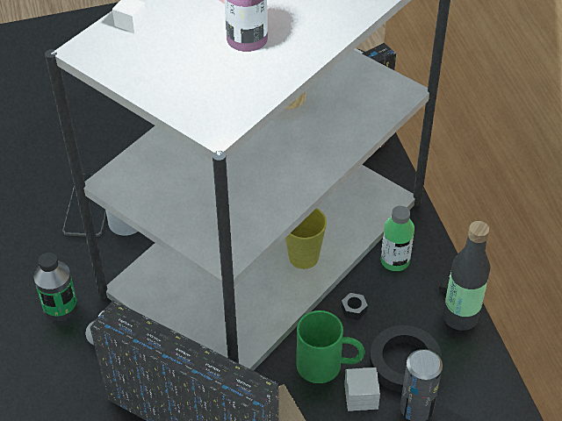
Range to the box at x=175, y=374, in metres? Tell me briefly.
1.51m or so.
Give an estimate of the distance between the box at x=175, y=374 and the spot at pixel x=321, y=288. (in metres) Tell me briefly.
My estimate is 0.40m.
Find how much deeper the bottle at x=55, y=288 is than the block at x=129, y=15 in this image. (in metres) Tell me briefly.
The gap is 0.31m.
Does the can at x=421, y=385 fall at a range of less than 0.7m from the camera? Reply YES or NO.
NO
Figure out whether the spot at pixel x=502, y=143 or the spot at pixel x=409, y=336 is nearer the camera. Tell me briefly.
Going with the spot at pixel x=409, y=336.
How long would a straight line from the spot at pixel x=48, y=295 to the block at x=129, y=15 be, in metres? Tell me briefly.
Best guess: 0.54m.
How far is the spot at pixel x=85, y=394 from where the picture was taken, in metres? Tell me briefly.
Roughly 1.72m.
